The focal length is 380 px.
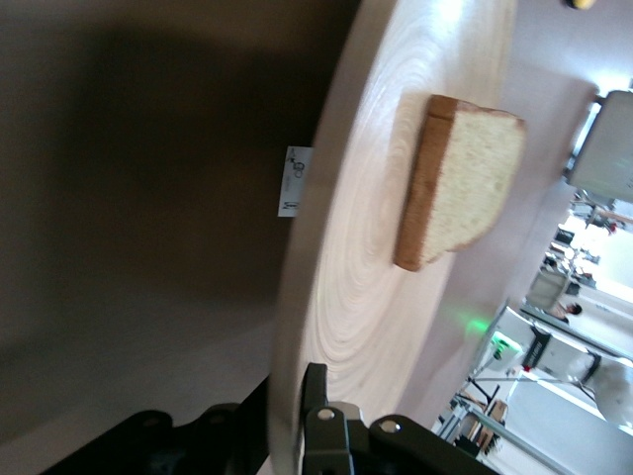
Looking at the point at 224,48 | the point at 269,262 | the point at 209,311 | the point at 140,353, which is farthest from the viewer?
the point at 269,262

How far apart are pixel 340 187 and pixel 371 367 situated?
174 mm

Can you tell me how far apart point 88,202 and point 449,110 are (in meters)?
0.153

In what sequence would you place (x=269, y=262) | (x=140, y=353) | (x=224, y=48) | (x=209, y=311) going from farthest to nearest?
(x=269, y=262) → (x=209, y=311) → (x=140, y=353) → (x=224, y=48)

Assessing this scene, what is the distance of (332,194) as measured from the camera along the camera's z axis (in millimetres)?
95

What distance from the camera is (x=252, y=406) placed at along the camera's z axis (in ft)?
0.416

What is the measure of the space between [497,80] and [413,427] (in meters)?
0.231

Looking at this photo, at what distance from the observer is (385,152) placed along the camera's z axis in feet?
0.537

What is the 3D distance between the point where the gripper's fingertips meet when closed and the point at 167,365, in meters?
0.063

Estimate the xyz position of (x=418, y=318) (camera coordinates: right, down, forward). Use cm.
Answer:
(7.6, 5.9, 29.4)

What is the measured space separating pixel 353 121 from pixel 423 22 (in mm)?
99

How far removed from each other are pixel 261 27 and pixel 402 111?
66 mm

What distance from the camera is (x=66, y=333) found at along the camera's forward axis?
0.439 feet

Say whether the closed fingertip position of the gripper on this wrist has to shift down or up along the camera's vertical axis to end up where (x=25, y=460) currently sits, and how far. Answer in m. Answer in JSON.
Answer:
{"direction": "down", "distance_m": 0.019}

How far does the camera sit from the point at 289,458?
0.391 feet

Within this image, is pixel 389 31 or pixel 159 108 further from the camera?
pixel 159 108

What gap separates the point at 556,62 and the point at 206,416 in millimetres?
603

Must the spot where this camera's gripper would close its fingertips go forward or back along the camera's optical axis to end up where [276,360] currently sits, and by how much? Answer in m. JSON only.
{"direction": "back", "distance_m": 0.053}

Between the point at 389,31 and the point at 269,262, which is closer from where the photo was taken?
the point at 389,31

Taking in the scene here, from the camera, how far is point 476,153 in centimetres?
21.1

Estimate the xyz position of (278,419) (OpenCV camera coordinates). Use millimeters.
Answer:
(-13, 55, 118)

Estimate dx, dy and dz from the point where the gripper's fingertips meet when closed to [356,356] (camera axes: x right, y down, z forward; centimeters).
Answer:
(3.1, 0.2, 4.9)

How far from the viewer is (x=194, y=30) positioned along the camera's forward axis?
127 mm

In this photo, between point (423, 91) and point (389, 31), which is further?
point (423, 91)

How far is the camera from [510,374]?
1.143m

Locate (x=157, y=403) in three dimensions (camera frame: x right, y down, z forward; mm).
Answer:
(-78, 78, 184)

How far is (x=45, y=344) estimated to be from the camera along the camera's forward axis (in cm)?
13.0
